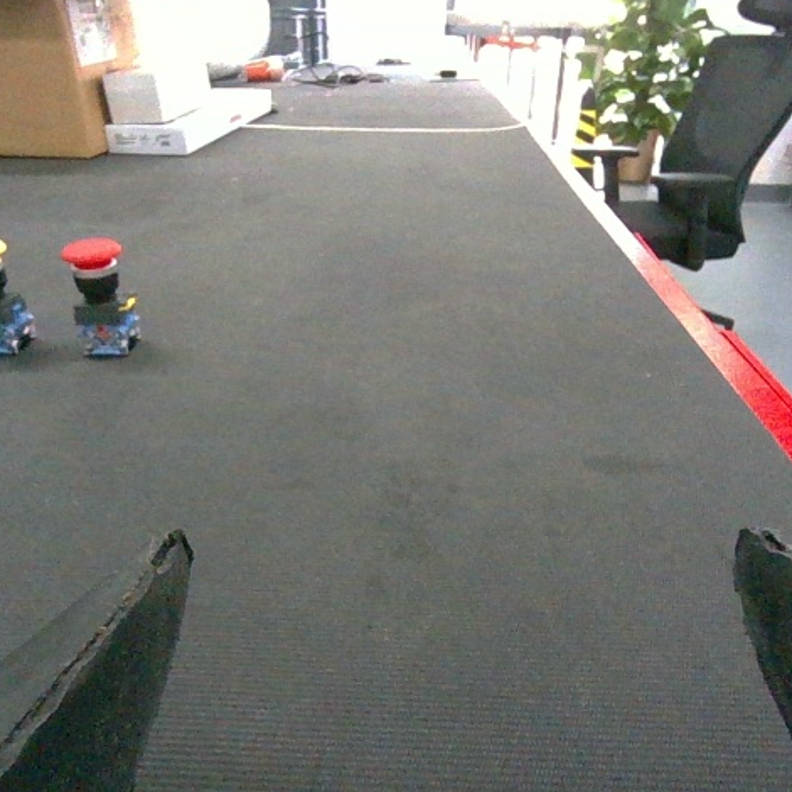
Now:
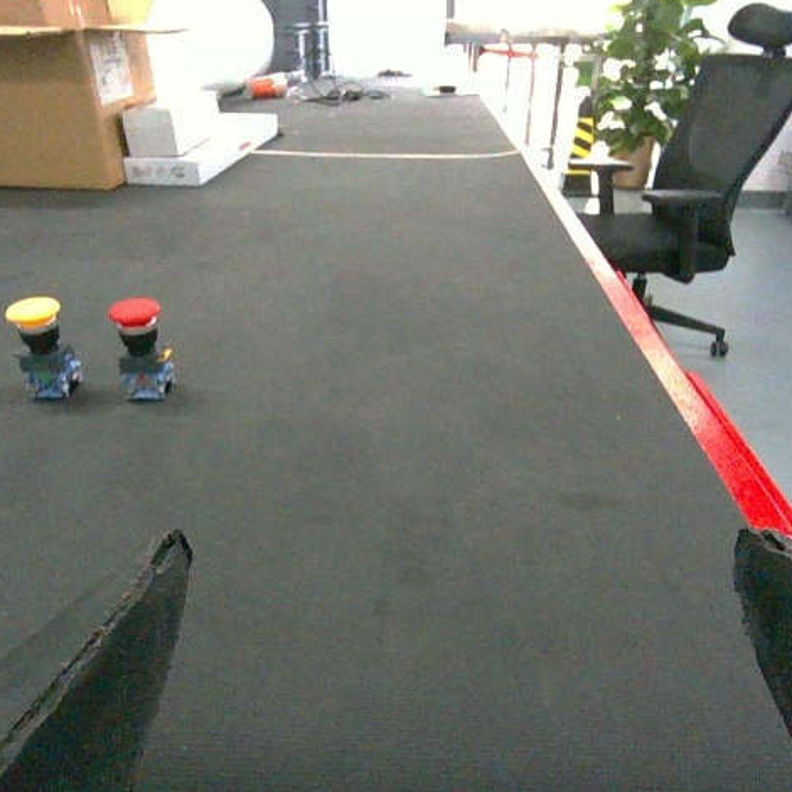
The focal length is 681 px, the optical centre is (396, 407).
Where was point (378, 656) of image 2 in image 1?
[368, 643]
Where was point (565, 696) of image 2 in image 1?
[606, 694]
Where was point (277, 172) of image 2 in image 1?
[269, 144]
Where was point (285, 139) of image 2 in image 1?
[279, 115]
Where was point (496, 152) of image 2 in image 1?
[500, 126]
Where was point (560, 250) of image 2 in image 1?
[571, 214]
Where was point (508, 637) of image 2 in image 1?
[530, 621]
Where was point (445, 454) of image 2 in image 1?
[450, 413]
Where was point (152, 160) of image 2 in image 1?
[136, 127]
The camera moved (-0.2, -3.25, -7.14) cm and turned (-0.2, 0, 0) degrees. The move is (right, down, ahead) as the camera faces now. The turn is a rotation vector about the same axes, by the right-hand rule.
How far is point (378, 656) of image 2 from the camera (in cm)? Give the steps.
Same point in image 1: (368, 643)
Lens distortion: small
Corrected for the turn = (368, 643) rotated by (0.2, 0, 0) degrees = (368, 640)
Parallax in y = 640 - 656 = -16 px
Pixels from centre = 640 - 407 = 233 px
Depth = (focal length * move down - pixels from centre * move ahead) / parallax = (681 * (-3.25) - 233 * (-7.14)) / (-16) = (-2213.25 - (-1663.62)) / (-16) = -549.63 / (-16) = 34.4 cm
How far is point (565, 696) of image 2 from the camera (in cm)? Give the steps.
Same point in image 1: (606, 694)
Lens distortion: small
Corrected for the turn = (606, 694) rotated by (0.2, 0, 0) degrees = (606, 691)
Parallax in x = 606 - 565 = 41 px
Pixels from centre = 606 - 396 = 210 px
Depth = (focal length * move right - pixels from centre * move ahead) / parallax = (681 * (-0.2) - 210 * (-7.14)) / 41 = (-136.2 - (-1499.4)) / 41 = 1363.2 / 41 = 33.2 cm
